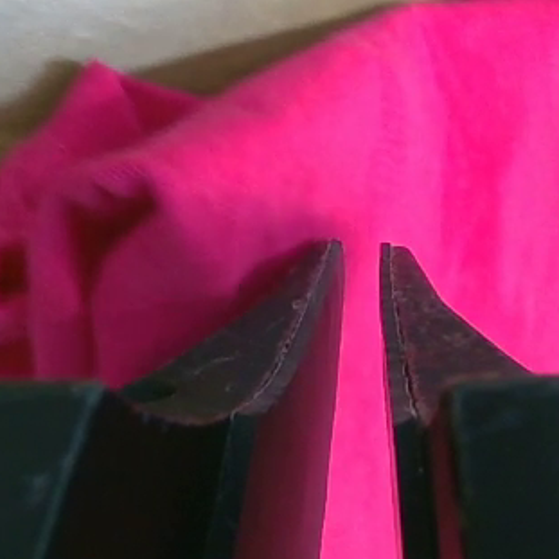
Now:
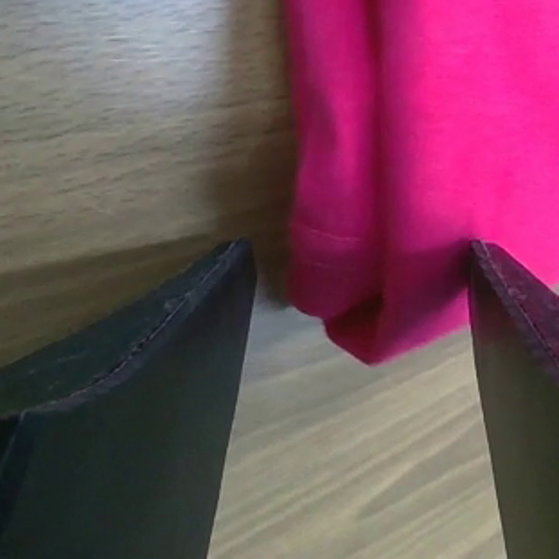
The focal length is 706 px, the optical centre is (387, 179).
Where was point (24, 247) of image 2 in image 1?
out of view
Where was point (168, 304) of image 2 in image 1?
on the gripper
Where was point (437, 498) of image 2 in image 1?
out of view
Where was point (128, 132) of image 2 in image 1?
out of view
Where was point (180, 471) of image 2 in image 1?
on the gripper
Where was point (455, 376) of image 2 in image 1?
out of view
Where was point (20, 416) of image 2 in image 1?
on the gripper
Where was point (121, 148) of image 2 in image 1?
out of view
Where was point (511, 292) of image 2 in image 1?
on the gripper
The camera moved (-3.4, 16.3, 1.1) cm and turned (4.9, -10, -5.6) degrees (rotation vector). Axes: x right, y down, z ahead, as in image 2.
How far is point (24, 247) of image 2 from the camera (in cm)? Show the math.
Same point in image 1: out of view, so can't triangulate
Depth by eye ≈ 12.6 cm
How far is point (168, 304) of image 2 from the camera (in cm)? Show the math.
Same point in image 1: it moves with the camera, so can't triangulate
Depth by eye ≈ 10.5 cm
